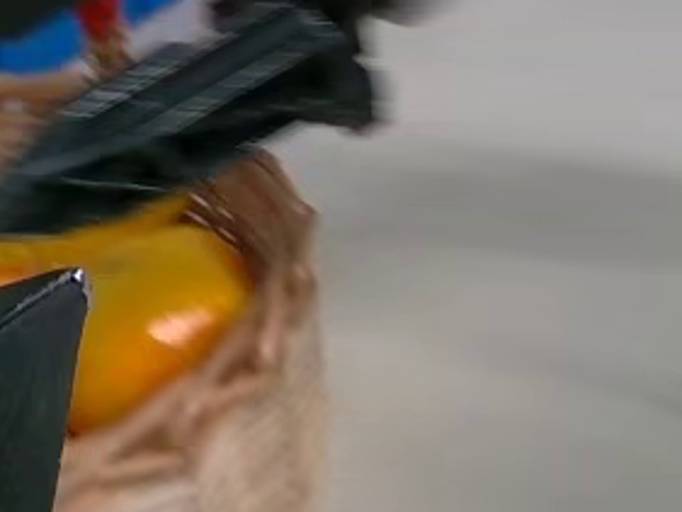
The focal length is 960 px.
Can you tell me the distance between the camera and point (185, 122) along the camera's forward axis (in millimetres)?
175

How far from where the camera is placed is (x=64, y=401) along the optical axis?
3.72 inches

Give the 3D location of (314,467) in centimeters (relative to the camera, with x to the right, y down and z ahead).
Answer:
(-0.9, 6.7, 30.7)

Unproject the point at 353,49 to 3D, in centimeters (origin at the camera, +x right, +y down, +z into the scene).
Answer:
(0.2, -4.2, 19.6)

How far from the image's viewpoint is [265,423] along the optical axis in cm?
24.4

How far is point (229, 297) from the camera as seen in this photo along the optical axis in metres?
0.25

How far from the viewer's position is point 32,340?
8.6 centimetres

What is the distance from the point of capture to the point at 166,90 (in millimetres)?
178

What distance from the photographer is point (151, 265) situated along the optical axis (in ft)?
0.83

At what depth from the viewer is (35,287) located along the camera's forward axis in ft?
0.30

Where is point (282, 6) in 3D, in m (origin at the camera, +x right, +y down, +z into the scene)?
(-0.012, -0.049, 0.189)

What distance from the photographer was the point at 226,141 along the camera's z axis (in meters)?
0.19
